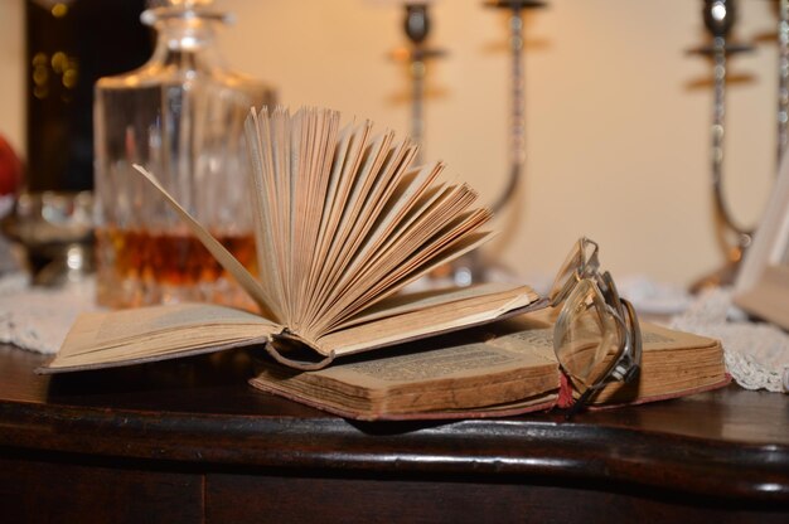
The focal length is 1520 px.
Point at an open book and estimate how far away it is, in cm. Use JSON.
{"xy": [320, 256], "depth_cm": 66.9}
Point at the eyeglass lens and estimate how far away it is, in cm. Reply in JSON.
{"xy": [586, 336], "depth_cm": 64.1}
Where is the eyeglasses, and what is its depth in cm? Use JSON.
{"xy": [593, 326], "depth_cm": 64.1}
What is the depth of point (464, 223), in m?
0.682
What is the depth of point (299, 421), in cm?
63.3
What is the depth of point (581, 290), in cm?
65.6
